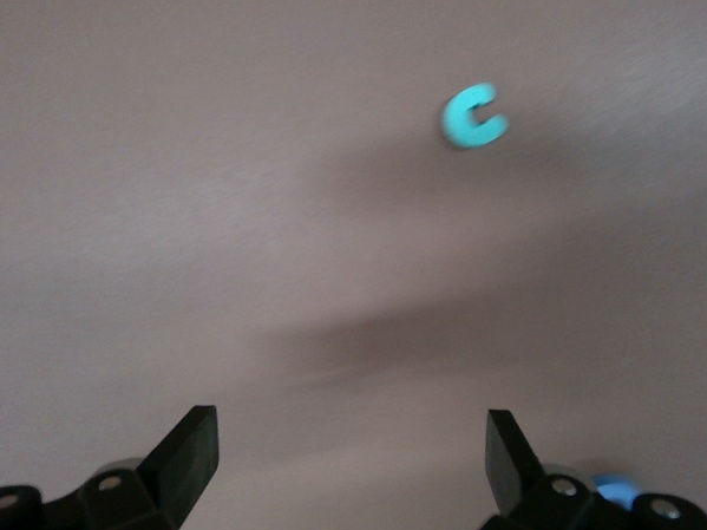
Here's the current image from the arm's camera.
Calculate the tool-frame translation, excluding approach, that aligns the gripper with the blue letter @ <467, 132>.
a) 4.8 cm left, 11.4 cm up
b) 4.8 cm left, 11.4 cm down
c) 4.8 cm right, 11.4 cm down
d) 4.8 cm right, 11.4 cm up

d

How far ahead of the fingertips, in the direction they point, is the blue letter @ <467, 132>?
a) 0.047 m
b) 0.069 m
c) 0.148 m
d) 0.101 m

a

